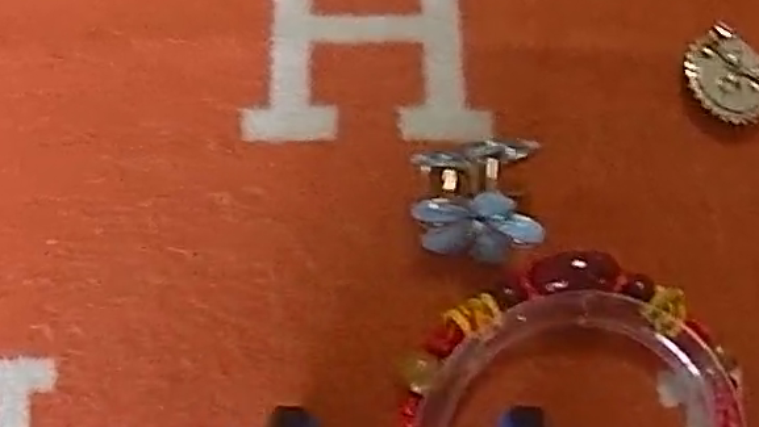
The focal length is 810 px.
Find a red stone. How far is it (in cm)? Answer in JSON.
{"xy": [580, 269], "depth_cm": 14.2}
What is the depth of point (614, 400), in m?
0.140
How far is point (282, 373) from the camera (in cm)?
13.8
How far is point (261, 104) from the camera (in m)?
0.153
